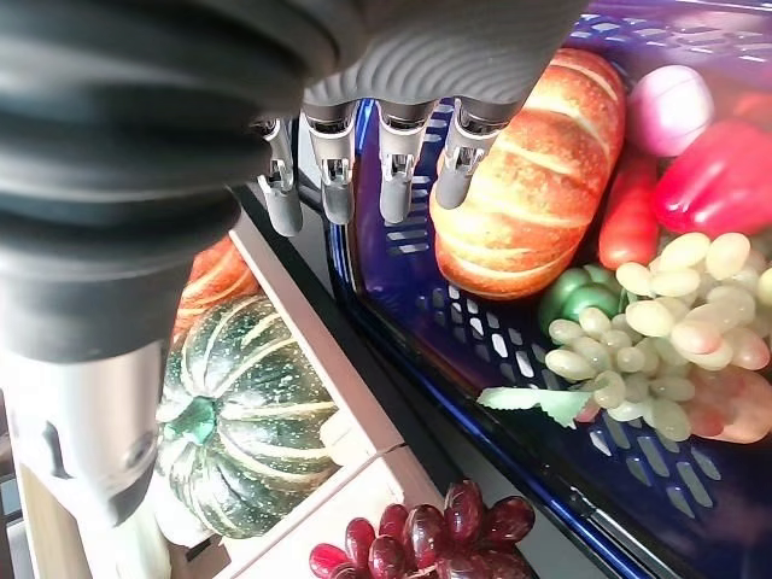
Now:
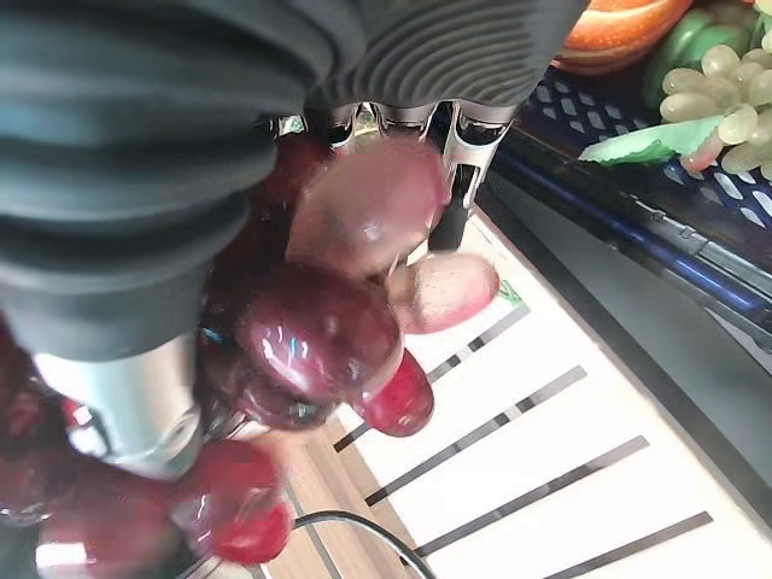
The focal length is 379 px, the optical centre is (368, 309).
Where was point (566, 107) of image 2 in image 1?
[474, 328]
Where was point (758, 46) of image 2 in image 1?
[624, 312]
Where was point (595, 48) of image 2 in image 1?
[492, 291]
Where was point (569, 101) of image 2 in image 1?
[478, 322]
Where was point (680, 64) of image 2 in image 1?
[562, 315]
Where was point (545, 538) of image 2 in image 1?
out of view
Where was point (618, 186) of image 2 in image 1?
[512, 432]
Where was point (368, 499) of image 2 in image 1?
out of view
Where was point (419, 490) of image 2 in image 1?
out of view
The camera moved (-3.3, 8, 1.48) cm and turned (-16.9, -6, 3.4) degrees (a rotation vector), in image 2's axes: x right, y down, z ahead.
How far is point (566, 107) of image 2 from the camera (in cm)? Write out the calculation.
Match in image 1: (474, 328)
Lens distortion: small
Corrected for the turn = (474, 328) rotated by (16.9, 6, -3.4) degrees = (520, 205)
Disparity in y = 205 - 107 = 98 px
Pixels from centre = 205 - 309 = -104 px
Depth = (focal length * move down - pixels from centre * move ahead) / disparity = (379 * 8 - (-104) * 1.48) / 98 = (3032 - (-153.92)) / 98 = 3185.92 / 98 = 32.5 cm
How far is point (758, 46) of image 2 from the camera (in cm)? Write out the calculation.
Match in image 1: (624, 312)
Lens distortion: too large to triangulate
Depth by eye ≈ 24.4 cm
